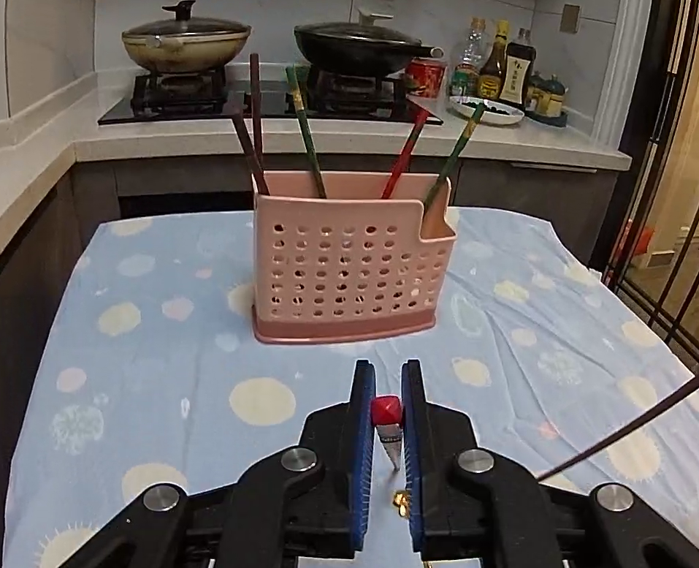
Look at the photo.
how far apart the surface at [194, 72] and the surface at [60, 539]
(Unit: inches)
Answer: around 38.7 in
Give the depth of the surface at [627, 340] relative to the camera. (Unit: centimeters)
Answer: around 46.5 cm
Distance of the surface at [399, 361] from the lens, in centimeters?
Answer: around 41.2 cm
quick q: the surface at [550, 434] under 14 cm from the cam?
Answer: nope
